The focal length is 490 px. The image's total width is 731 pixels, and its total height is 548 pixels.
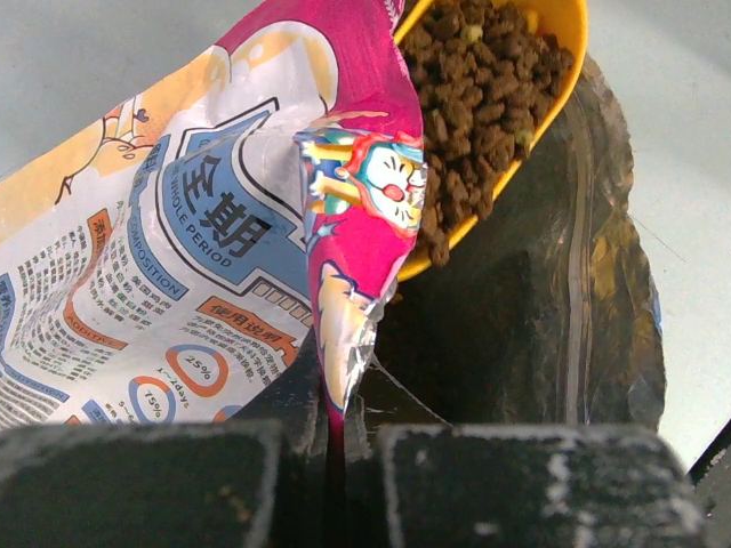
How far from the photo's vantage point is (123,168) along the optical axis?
179 millimetres

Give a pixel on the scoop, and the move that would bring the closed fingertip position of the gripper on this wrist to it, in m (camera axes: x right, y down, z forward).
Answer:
(570, 34), offset (0.076, -0.097, 0.015)

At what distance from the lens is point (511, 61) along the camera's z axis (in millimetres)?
163

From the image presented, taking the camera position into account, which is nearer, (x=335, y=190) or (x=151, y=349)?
(x=335, y=190)

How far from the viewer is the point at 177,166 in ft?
0.48

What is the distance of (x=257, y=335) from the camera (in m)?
0.16

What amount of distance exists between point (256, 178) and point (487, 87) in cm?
8.5

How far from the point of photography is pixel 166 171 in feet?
0.49

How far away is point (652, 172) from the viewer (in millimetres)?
375

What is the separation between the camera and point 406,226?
10.8 cm

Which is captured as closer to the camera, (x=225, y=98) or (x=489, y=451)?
(x=489, y=451)

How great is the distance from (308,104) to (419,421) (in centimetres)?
9.5

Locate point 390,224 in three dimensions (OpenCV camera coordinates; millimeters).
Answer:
(5, -11, 107)

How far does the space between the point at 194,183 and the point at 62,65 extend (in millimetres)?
348

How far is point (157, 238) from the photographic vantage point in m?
0.15

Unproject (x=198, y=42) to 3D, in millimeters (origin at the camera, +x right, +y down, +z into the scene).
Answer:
(-134, -185, 385)

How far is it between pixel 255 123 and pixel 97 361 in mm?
120

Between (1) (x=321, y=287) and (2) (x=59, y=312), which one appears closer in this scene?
(1) (x=321, y=287)
